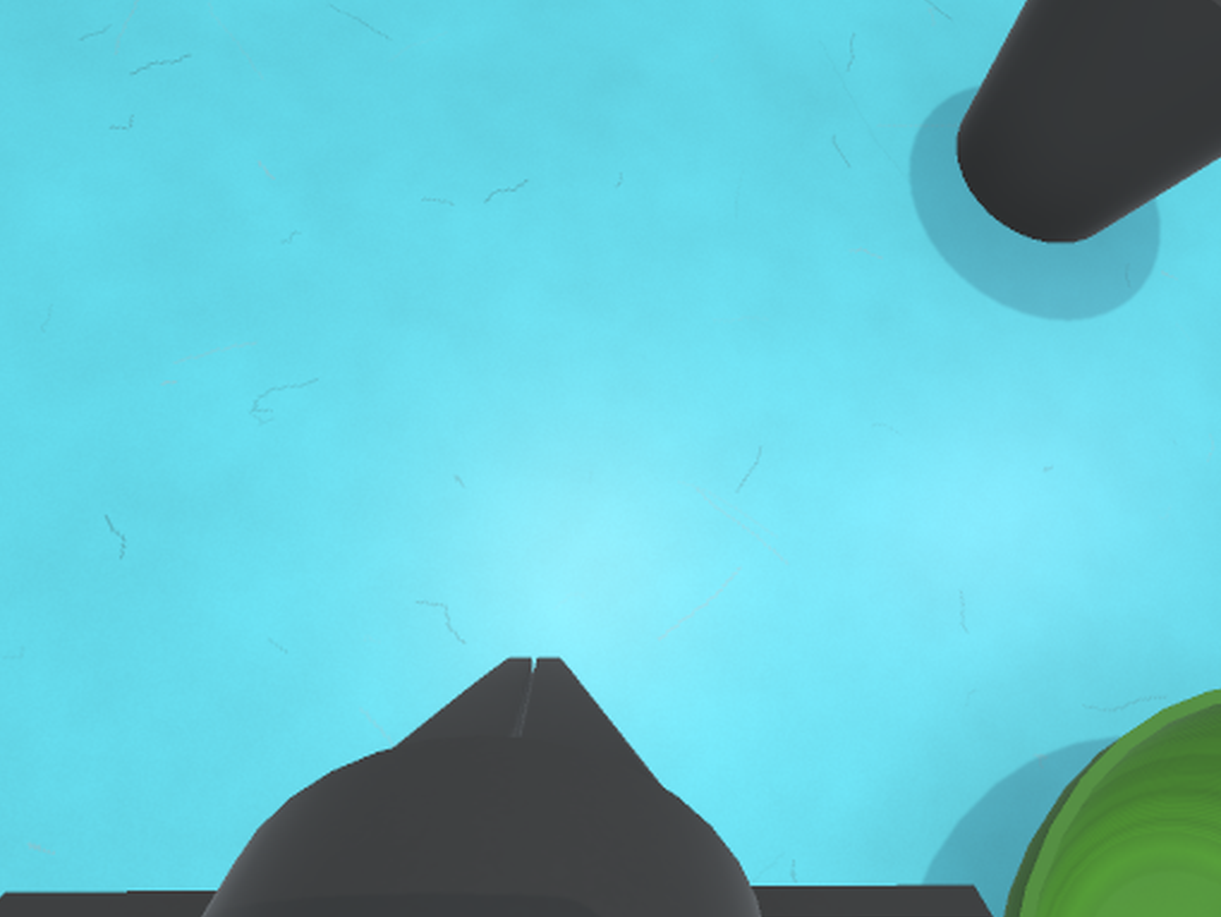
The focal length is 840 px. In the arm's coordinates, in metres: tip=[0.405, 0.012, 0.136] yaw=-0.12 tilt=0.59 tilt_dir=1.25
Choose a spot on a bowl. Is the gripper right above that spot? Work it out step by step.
Bowl: at (1205, 915)
Where the gripper would land: (520, 700)
Gap right in the image ≈ 0.169 m
Gap up in the image ≈ -0.052 m
Image right, in the arm's axes = (cos(yaw), sin(yaw)) = (cos(-0.12), sin(-0.12)) = (0.993, -0.120)
Image up, in the arm's axes = (-sin(yaw), cos(yaw)) = (0.120, 0.993)
Move = gap right · image right + gap up · image up = 0.169 · (0.993, -0.120) + (-0.052) · (0.120, 0.993) = (0.162, -0.072) m
New position = tip + move = (0.405, 0.012) + (0.162, -0.072) = (0.567, -0.060) m
Distance to move = √(0.162² + (-0.072)²) = 0.177 m
Lined up (within 0.02 m)? 0.177 ≥ 0.02, so no
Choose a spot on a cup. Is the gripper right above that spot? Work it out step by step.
Cup: at (1155, 77)
Where the gripper would land: (520, 700)
Gap right in the image ≈ 0.139 m
Gap up in the image ≈ 0.138 m
Image right, in the arm's axes = (cos(yaw), sin(yaw)) = (cos(-0.12), sin(-0.12)) = (0.993, -0.120)
Image up, in the arm's axes = (-sin(yaw), cos(yaw)) = (0.120, 0.993)
Move = gap right · image right + gap up · image up = 0.139 · (0.993, -0.120) + 0.138 · (0.120, 0.993) = (0.155, 0.120) m
New position = tip + move = (0.405, 0.012) + (0.155, 0.120) = (0.560, 0.132) m
Distance to move = √(0.155² + 0.120²) = 0.196 m
Lined up (within 0.02 m)? 0.196 ≥ 0.02, so no
